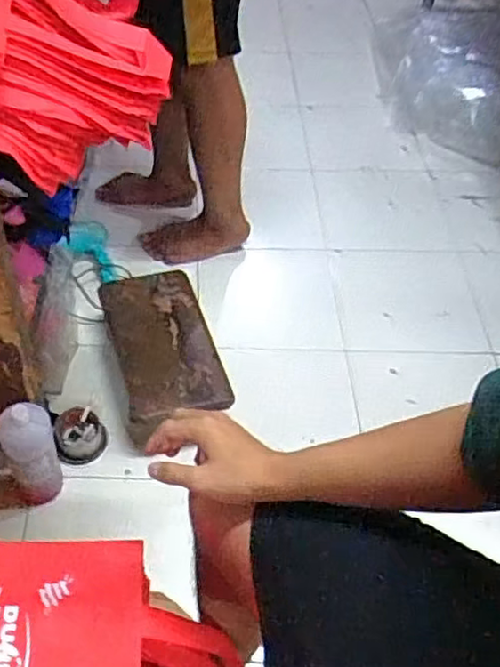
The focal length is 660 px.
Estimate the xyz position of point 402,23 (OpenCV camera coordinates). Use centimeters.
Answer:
(49.0, -102.2, 230.4)

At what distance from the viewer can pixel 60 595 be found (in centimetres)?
67.6

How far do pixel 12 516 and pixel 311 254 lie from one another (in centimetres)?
93.0

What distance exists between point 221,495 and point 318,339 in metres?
1.165

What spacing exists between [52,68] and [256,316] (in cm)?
119.7

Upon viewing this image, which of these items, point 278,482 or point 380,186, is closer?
point 278,482

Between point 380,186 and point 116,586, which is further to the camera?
point 380,186

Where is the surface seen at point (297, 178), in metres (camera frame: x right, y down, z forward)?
(0.122, -0.424, 1.854)

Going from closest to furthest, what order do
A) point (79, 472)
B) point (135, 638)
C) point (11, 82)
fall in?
point (11, 82) < point (135, 638) < point (79, 472)

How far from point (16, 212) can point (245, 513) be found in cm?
61.8

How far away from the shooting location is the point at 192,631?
0.710 metres

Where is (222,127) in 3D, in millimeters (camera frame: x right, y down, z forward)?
(-67, -466, 1517)

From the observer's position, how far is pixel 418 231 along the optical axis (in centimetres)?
175.8

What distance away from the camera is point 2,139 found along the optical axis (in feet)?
1.535

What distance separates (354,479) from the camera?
1.806 feet

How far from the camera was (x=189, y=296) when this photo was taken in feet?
4.491

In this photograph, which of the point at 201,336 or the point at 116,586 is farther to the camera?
the point at 201,336

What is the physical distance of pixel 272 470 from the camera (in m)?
0.571

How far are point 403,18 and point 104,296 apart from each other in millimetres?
1633

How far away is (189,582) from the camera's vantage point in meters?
1.151

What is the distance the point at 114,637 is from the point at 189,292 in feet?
2.680

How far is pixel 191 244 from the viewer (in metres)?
1.572

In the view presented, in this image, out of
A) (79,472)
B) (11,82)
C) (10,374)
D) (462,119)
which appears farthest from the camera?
(462,119)
